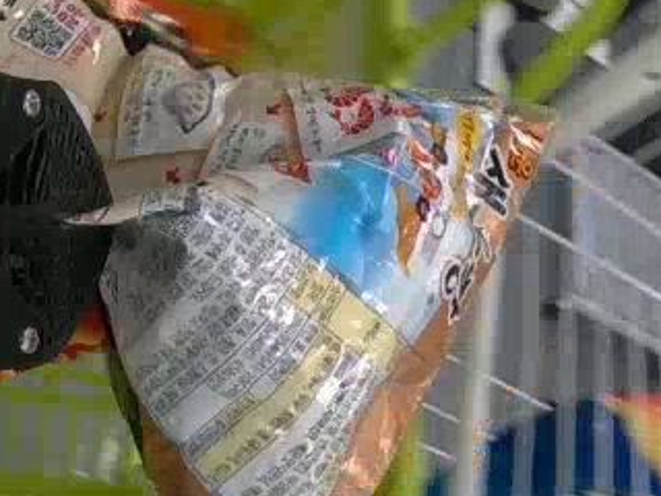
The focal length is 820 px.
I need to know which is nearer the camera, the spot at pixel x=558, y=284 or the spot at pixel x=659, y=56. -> the spot at pixel x=659, y=56
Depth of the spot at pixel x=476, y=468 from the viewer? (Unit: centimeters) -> 31 centimetres
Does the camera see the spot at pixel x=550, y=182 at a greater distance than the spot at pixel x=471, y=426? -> yes
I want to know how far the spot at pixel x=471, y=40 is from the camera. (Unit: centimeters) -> 214 centimetres
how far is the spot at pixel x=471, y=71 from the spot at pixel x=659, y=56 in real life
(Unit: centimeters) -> 181 centimetres
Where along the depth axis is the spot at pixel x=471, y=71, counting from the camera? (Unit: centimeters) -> 207 centimetres
